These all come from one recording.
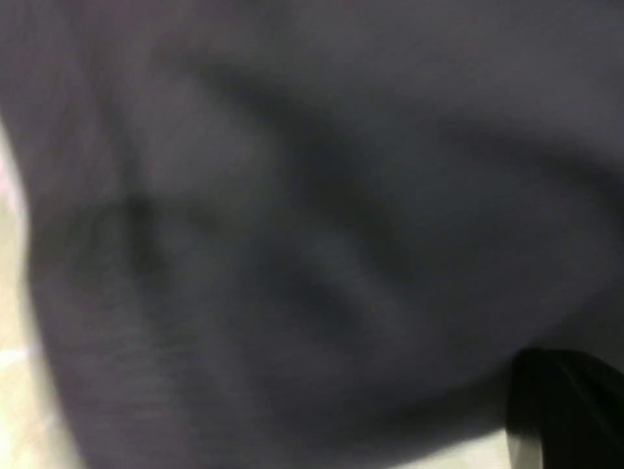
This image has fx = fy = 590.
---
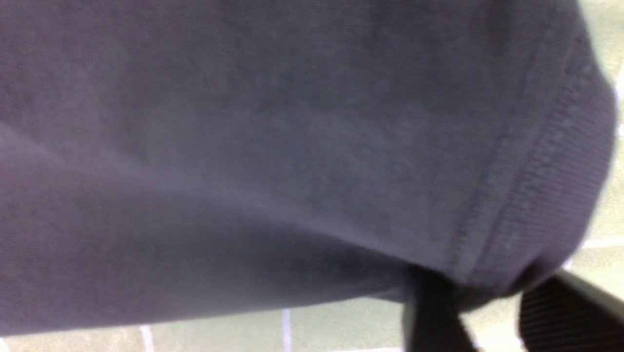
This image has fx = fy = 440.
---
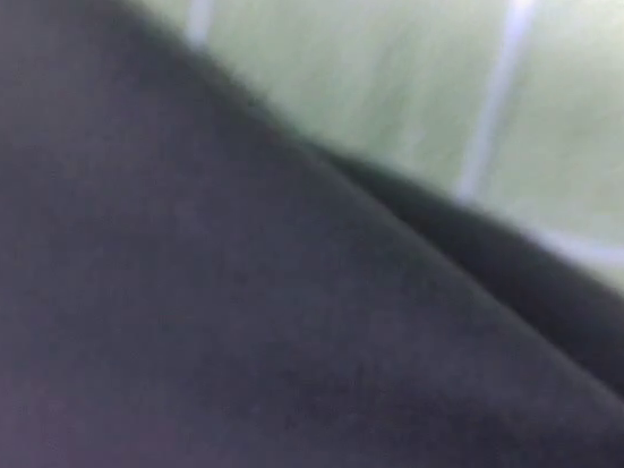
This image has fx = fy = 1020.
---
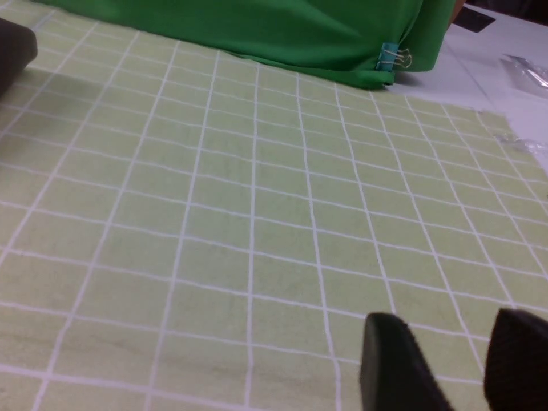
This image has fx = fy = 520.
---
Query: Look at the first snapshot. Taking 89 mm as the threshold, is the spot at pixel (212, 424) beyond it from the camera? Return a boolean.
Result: True
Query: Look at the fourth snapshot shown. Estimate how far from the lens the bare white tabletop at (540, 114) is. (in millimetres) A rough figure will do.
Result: 700
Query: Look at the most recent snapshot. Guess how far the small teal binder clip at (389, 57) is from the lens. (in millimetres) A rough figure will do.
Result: 595
